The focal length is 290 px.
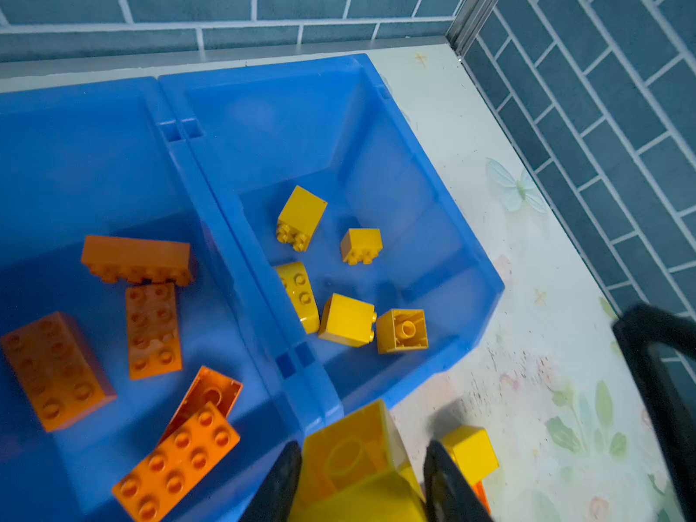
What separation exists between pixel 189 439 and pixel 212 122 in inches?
7.60

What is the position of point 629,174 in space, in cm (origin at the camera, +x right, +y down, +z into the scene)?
(39.9, -11.4, 39.9)

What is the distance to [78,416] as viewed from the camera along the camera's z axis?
18.8 cm

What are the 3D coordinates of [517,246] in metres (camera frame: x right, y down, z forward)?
(0.233, -0.017, 0.390)

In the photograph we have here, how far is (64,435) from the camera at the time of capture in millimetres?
193

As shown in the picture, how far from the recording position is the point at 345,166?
303 millimetres

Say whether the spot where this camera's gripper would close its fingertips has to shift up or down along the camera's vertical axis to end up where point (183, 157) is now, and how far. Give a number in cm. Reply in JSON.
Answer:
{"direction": "up", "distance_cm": 10.9}

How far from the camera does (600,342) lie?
0.378 m

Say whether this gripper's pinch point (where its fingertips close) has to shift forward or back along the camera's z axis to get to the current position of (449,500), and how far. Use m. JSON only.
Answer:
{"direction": "back", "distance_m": 0.027}

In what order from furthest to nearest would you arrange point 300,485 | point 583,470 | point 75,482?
1. point 583,470
2. point 75,482
3. point 300,485

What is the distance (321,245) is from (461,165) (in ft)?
0.807

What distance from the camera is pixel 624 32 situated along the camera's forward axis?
14.10 inches

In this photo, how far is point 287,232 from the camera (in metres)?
0.261

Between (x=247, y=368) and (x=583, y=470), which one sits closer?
(x=247, y=368)

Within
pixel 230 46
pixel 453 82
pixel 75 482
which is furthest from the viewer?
pixel 453 82

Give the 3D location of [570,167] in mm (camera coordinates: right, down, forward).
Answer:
(355, -138, 455)

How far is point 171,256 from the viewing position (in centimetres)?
22.3

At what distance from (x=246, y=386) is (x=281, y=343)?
10.6cm

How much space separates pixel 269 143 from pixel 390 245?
0.135 meters

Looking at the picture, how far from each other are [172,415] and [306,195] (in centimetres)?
19.0

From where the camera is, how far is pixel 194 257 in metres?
0.245

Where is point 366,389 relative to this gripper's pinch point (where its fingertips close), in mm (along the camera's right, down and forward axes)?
(10, 46, 147)

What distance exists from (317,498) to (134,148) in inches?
8.69

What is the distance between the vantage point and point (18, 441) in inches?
7.11

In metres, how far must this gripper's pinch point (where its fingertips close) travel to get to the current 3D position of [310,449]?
0.020

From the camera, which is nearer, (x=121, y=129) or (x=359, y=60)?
(x=121, y=129)

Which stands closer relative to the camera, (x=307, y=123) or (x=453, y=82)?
(x=307, y=123)
